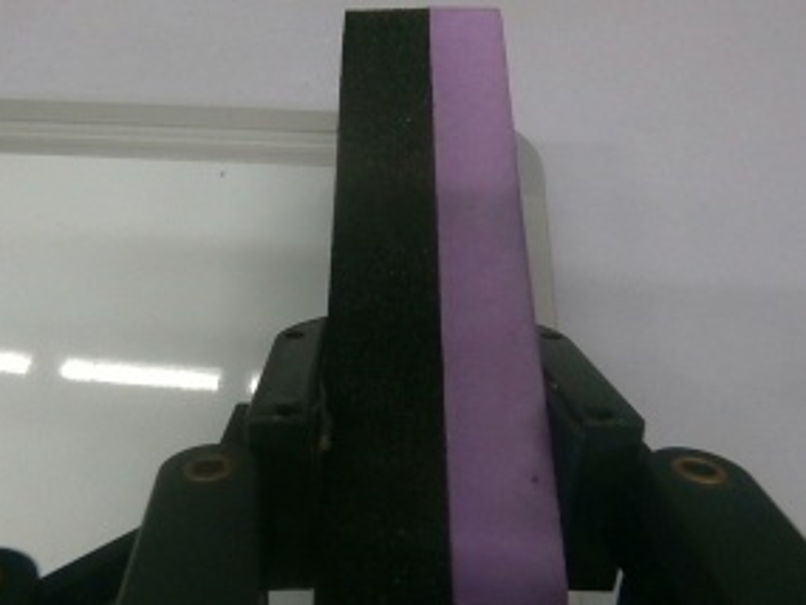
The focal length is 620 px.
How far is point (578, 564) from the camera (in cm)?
7.4
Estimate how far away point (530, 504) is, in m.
0.073
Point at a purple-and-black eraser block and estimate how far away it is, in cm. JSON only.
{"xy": [442, 592], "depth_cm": 6.9}
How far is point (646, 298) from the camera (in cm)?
15.2
